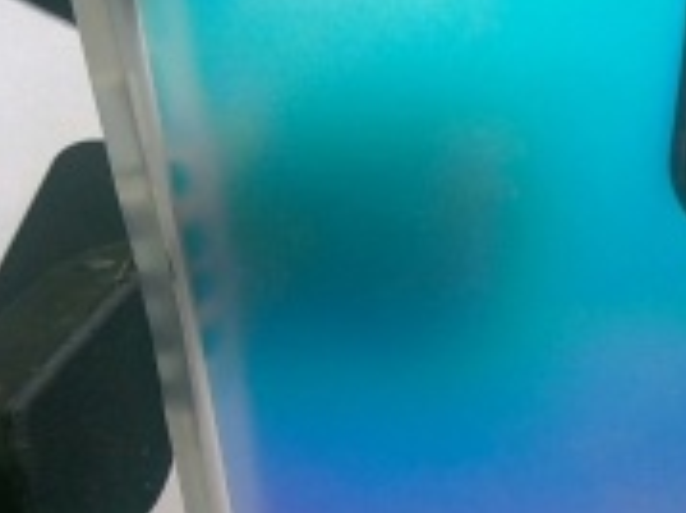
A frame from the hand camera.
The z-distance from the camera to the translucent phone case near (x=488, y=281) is 0.073 m.
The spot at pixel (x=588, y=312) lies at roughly 0.074 m from the camera.
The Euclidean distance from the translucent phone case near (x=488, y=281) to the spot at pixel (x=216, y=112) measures 0.028 m.
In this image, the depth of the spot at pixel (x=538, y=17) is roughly 0.067 m.
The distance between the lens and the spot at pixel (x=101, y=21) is 0.073 m.
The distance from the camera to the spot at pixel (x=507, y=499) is 0.081 m.
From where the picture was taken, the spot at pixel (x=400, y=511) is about 0.084 m away.
